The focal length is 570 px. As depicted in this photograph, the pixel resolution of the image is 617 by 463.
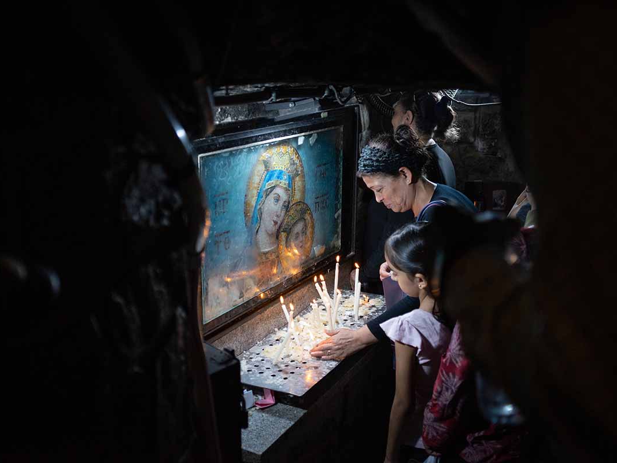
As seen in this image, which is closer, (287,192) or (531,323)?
(531,323)

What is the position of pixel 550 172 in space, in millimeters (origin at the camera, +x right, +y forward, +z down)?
(397, 942, -97)

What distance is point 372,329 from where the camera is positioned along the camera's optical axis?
4.24 m

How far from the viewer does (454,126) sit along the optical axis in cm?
733

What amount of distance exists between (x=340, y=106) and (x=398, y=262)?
1.85 m

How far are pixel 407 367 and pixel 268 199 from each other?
1.62m

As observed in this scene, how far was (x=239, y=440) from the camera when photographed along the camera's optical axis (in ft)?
7.54

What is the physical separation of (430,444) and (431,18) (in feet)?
8.68

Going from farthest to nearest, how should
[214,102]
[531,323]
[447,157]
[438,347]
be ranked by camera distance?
1. [447,157]
2. [438,347]
3. [214,102]
4. [531,323]

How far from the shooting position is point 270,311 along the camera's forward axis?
4.71m

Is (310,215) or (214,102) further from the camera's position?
(310,215)

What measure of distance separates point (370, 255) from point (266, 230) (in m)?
1.89

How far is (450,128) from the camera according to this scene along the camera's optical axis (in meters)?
6.34

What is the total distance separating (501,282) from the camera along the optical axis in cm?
111

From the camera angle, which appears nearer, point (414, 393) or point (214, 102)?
point (214, 102)

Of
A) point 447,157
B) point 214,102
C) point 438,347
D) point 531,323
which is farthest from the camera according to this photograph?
point 447,157

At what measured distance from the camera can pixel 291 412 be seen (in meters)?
3.54

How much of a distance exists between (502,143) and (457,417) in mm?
5426

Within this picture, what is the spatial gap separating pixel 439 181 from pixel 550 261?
195 inches

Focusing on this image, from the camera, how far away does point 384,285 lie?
4886 mm

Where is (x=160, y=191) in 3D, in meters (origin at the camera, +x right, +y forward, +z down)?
(-0.30, 1.14, -0.08)

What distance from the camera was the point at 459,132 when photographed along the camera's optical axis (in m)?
7.92

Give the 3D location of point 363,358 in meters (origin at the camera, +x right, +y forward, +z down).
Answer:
(0.42, 4.40, 0.98)
